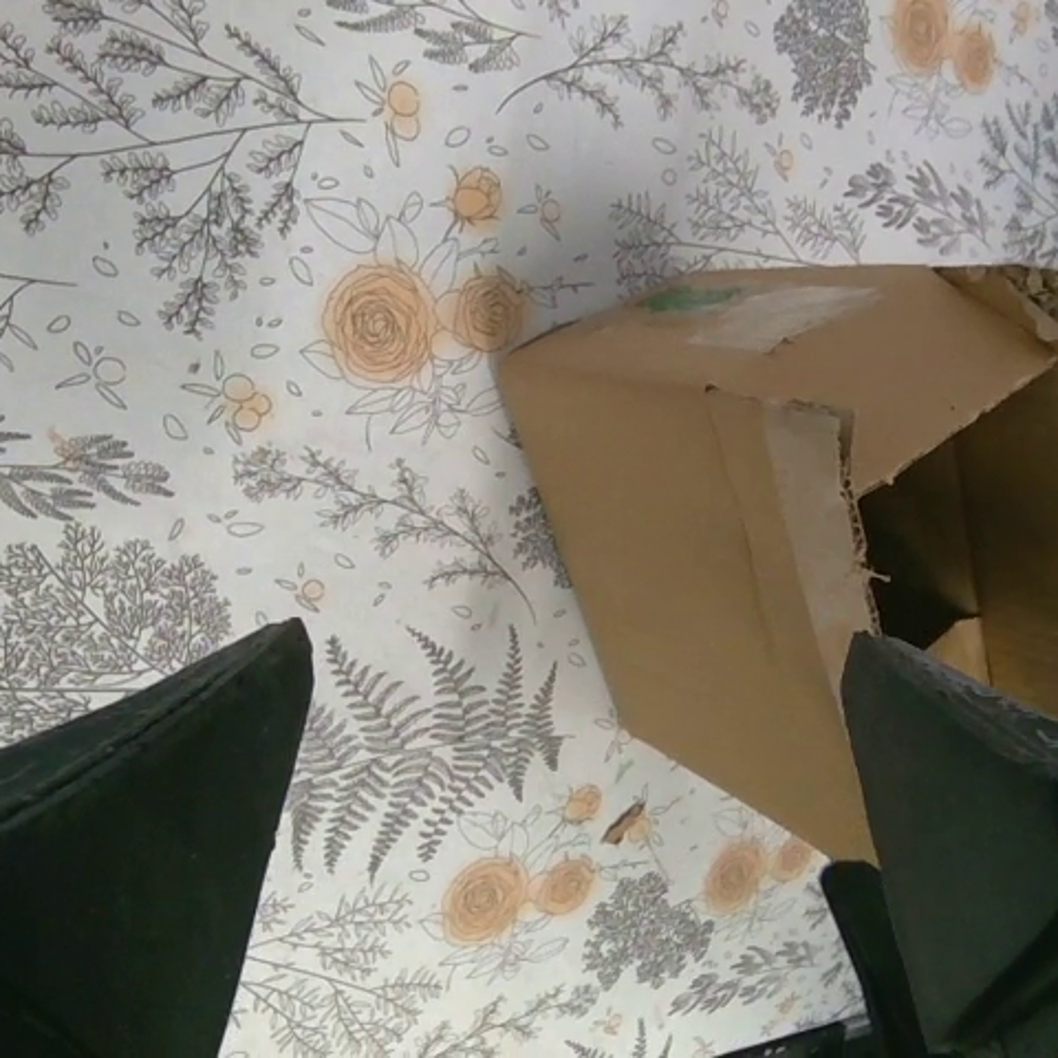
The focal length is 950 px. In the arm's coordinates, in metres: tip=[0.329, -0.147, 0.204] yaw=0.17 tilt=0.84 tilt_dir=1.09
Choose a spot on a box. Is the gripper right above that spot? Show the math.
Box: pixel (803, 430)
Spot straight below the gripper: (247, 481)
Gap right in the picture ≈ 0.086 m
Gap up in the picture ≈ 0.027 m
Picture right, in the arm's axes = (cos(yaw), sin(yaw)) = (cos(0.17), sin(0.17)) = (0.986, 0.169)
Picture up, in the arm's axes = (-sin(yaw), cos(yaw)) = (-0.169, 0.986)
Move = gap right × picture right + gap up × picture up = 0.086 × (0.986, 0.169) + 0.027 × (-0.169, 0.986) = (0.080, 0.041) m
Goal = tip + move = (0.329, -0.147) + (0.080, 0.041) = (0.409, -0.106) m
Distance to move = √(0.080² + 0.041²) = 0.090 m
Lined up (within 0.02 m)? 0.090 ≥ 0.02, so no
